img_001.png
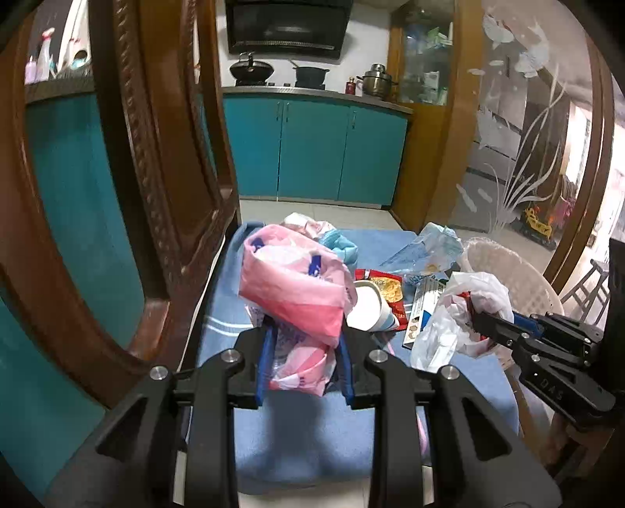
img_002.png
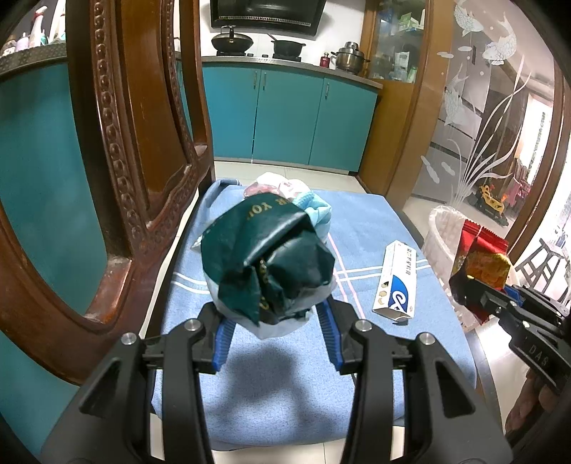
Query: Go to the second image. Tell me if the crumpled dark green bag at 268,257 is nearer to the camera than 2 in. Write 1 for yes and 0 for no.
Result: 0
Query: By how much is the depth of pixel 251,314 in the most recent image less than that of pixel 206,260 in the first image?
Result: 7.4 in.
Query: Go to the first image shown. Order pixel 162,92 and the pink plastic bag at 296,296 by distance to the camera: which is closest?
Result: The pink plastic bag at 296,296.
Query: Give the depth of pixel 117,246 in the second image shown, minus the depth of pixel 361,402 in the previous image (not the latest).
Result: 3.0 in.
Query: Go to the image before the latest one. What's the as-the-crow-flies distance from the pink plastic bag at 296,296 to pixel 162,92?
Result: 9.0 in.
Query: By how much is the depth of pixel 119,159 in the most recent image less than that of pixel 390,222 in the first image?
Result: 57.0 in.
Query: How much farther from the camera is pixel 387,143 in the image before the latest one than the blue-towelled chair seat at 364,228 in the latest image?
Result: 42.0 in.
